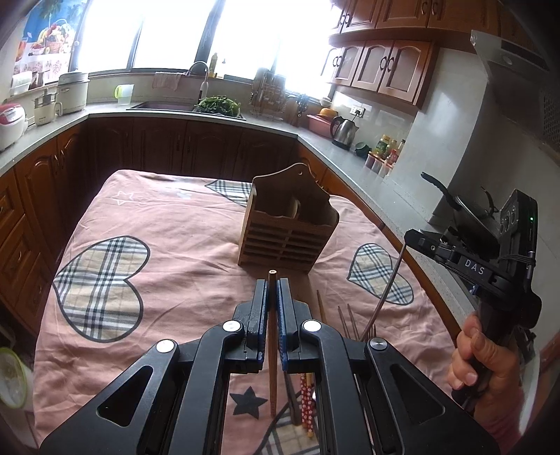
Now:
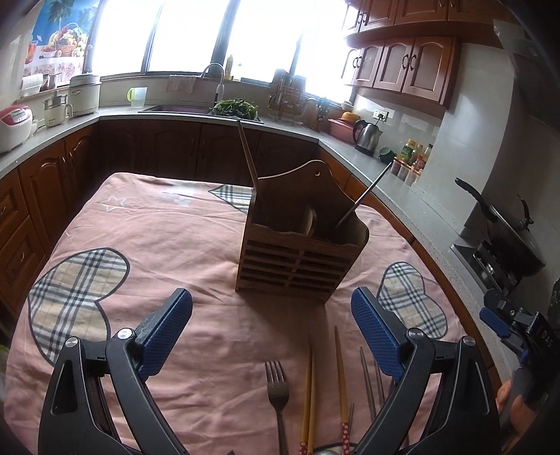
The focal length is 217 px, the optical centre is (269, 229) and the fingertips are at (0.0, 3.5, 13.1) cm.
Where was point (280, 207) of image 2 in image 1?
[272, 199]
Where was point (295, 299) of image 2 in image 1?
[284, 269]
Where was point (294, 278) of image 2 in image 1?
[284, 252]
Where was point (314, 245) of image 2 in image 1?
[299, 225]
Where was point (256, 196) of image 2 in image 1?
[255, 190]
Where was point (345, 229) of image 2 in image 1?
[321, 213]
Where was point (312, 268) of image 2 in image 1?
[298, 244]
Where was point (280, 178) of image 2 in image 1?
[272, 176]
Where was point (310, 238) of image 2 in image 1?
[296, 220]
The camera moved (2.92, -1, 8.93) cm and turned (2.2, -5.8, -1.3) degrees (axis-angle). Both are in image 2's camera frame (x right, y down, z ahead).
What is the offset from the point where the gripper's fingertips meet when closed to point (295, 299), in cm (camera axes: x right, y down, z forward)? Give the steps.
Same point in image 1: (284, 269)
Lens distortion: too large to triangulate
Estimated depth ≈ 30.8 cm
Right of the camera ≈ 3.8 cm
Down from the camera ≈ 10.3 cm
From the fingertips = (right, down, depth) - fingertips = (3.8, 10.3, 30.8) - (0.0, 3.5, 13.1) = (3.8, 6.8, 17.7) cm
Between the fingers? no
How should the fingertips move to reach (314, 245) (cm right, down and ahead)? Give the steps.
Same point in image 1: (299, 225)
Lens distortion: small
Without the rotation = (299, 225) rotated by (-2.2, 5.8, 1.3) degrees = (322, 234)
Shift in y = 234 - 245 = -11 px
Pixels from centre = 234 - 229 = 5 px
Depth = (focal length * move down - pixels from centre * move ahead) / shift = (217 * (-1) - 5 * 8.93) / (-11) = (-217 - 44.65) / (-11) = -261.65 / (-11) = 23.8 cm
Right of the camera ≈ 5.1 cm
Down from the camera ≈ 1.7 cm
From the fingertips = (right, down, depth) - fingertips = (5.1, 1.7, 23.8) - (0.0, 3.5, 13.1) = (5.1, -1.8, 10.7) cm
Between the fingers? no
